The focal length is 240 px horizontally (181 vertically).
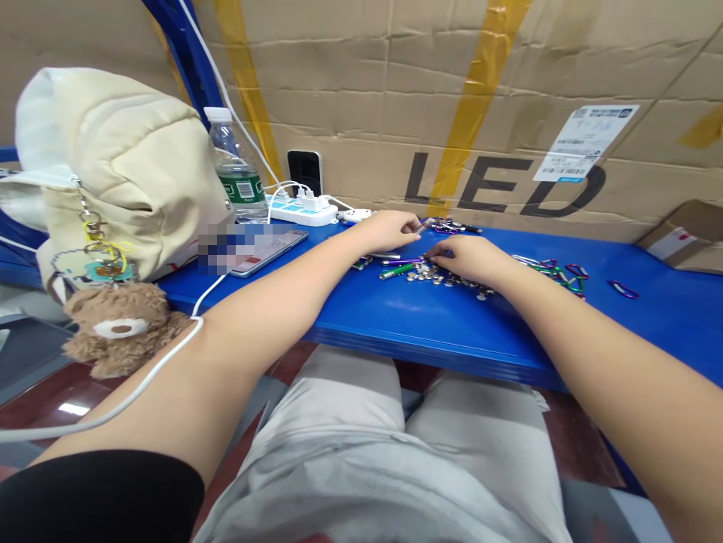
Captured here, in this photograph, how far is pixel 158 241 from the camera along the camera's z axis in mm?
244

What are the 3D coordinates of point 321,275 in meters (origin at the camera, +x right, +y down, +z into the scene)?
(-0.041, 0.005, 0.240)

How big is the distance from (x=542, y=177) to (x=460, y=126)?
18.5cm

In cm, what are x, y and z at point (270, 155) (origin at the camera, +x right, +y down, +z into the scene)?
(-18.9, -31.9, 49.3)

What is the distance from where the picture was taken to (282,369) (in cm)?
95.8

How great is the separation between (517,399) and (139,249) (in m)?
0.65

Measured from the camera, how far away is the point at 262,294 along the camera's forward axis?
211 millimetres

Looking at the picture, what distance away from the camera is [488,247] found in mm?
279

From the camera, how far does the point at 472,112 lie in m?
0.37

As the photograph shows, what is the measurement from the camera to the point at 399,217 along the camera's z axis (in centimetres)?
31.5

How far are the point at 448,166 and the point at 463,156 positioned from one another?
30mm

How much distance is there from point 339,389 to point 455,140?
59.3cm

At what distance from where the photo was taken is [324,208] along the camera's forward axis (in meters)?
0.47

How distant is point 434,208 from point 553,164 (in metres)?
0.20

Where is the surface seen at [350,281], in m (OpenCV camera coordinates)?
(-0.016, 0.018, 0.324)

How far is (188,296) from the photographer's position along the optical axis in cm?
34.3

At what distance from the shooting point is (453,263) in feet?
1.02

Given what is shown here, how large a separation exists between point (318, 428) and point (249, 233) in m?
0.41
